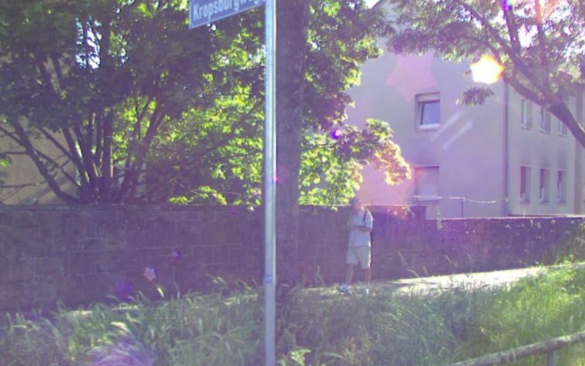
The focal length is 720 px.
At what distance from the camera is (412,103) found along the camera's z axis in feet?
96.0

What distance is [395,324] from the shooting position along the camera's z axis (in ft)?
19.3

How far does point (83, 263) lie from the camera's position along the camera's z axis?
1003 centimetres

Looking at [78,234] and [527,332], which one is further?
[78,234]

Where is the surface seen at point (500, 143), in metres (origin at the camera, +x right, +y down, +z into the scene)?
(7.35, -1.33, 27.14)

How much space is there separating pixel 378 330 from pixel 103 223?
5239 mm

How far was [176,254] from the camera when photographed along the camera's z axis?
11.3 metres

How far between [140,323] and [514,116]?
78.5ft

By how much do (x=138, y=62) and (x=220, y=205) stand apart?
12.1ft

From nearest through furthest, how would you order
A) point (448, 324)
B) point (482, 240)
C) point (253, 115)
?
1. point (448, 324)
2. point (253, 115)
3. point (482, 240)

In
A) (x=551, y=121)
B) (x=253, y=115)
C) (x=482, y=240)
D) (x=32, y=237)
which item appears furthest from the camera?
(x=551, y=121)

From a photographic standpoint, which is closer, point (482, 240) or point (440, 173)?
point (482, 240)

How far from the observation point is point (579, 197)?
33.1 metres

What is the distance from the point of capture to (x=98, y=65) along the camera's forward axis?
9621mm

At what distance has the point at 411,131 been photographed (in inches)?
1152

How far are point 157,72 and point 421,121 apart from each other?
2117cm

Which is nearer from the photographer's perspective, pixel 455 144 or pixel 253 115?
pixel 253 115

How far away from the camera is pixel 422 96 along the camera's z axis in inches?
1153

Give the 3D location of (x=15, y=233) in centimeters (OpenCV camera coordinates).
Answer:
(-371, 64, 925)

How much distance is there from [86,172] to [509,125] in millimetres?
17711

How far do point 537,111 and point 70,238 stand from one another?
23.1m

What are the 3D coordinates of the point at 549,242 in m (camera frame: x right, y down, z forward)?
(7.15, 1.67, 21.36)

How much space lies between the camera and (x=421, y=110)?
29.3m
